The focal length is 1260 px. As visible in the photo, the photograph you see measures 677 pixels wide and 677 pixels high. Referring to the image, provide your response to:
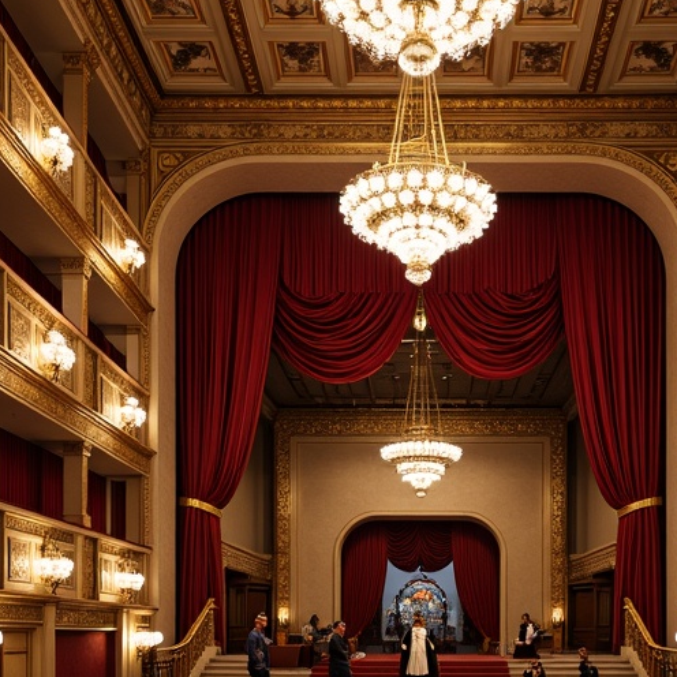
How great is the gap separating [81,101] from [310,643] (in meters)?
12.0

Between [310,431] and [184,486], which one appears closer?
[184,486]

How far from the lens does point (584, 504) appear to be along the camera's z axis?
29.5m

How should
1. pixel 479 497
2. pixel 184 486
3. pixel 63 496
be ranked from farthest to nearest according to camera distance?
pixel 479 497, pixel 184 486, pixel 63 496

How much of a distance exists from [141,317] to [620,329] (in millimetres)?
7549

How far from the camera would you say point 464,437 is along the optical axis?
3077 centimetres

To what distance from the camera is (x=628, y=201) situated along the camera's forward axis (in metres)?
20.1

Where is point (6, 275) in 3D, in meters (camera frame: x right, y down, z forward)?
(-3.42, -0.66, 13.18)

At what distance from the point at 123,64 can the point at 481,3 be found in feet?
31.1

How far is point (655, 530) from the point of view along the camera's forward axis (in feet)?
63.8

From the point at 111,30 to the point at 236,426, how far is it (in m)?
6.61

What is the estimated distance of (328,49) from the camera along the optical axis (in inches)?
710

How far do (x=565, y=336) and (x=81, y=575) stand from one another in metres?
9.05

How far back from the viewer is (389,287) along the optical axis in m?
20.2

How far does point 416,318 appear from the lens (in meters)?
23.2

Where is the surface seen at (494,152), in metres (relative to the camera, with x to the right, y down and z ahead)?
(2.40, -2.86, 19.15)

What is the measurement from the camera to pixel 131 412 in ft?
58.2

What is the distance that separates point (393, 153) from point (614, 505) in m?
8.84

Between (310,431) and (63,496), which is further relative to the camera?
(310,431)

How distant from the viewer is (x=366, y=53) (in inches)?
698

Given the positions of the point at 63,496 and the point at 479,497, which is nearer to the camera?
the point at 63,496

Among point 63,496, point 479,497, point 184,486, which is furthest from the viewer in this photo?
point 479,497

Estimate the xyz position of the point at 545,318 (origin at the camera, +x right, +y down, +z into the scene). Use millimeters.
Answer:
(3398, -325, 20443)
